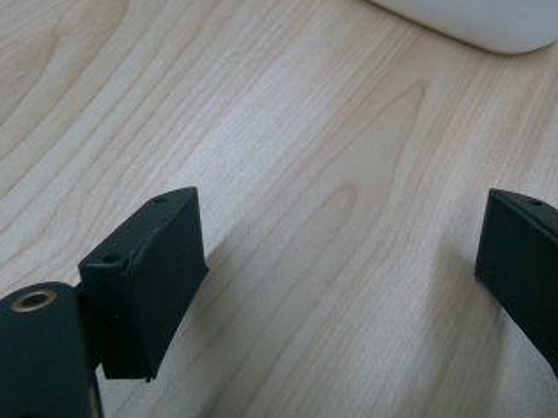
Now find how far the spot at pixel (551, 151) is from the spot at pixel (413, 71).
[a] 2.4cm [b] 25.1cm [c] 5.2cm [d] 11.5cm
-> [c]
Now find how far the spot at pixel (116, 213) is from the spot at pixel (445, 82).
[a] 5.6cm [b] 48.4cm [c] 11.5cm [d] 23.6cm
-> [c]
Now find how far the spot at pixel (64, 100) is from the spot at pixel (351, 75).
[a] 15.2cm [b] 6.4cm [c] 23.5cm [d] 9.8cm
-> [d]
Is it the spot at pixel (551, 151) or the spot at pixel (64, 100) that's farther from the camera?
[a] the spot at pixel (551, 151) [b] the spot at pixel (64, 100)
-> [b]
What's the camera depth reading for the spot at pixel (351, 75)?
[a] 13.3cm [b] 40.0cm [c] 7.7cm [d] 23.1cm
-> [a]
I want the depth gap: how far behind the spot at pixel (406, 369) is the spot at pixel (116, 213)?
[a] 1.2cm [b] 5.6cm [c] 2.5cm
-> [c]
